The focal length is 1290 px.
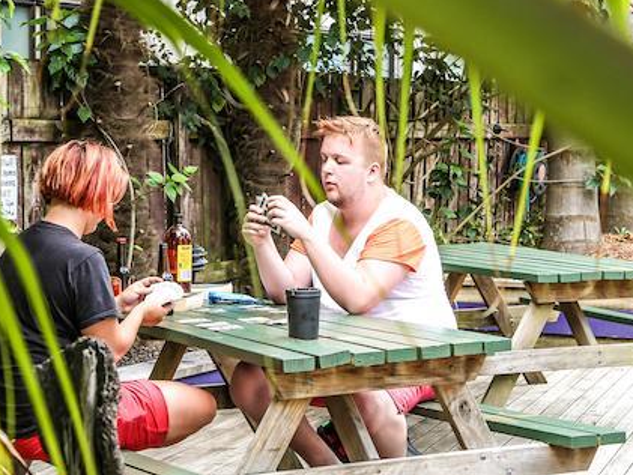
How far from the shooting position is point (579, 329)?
645 centimetres

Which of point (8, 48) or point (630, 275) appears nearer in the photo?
point (630, 275)

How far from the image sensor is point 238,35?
8.07 meters

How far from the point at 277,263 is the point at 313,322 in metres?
0.82

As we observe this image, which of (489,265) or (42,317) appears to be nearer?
(42,317)

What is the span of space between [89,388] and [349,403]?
1804 mm

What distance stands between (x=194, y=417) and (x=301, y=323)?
47 cm

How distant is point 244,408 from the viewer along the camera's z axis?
14.2 ft

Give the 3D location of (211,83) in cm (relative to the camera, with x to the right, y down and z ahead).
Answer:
(-65, -95, 789)

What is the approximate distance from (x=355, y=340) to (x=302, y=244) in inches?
26.5

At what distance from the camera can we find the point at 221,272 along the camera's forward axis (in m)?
8.16

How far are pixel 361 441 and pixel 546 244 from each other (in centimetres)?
601

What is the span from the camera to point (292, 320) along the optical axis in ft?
12.9

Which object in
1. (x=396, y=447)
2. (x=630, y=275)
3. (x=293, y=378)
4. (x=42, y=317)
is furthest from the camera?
(x=630, y=275)

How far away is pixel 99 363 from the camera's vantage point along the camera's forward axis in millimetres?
2491

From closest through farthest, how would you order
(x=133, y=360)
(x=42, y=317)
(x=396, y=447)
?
(x=42, y=317), (x=396, y=447), (x=133, y=360)

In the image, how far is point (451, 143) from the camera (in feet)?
31.4

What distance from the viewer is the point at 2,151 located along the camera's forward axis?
6.74m

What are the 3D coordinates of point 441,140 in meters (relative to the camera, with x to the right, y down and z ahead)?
(0.93, -0.72, 9.56)

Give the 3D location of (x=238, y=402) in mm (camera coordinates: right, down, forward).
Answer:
(-264, 554, 4351)

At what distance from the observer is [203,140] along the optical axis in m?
8.26

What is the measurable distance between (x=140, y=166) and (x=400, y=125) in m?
6.96

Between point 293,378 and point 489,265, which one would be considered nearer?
point 293,378
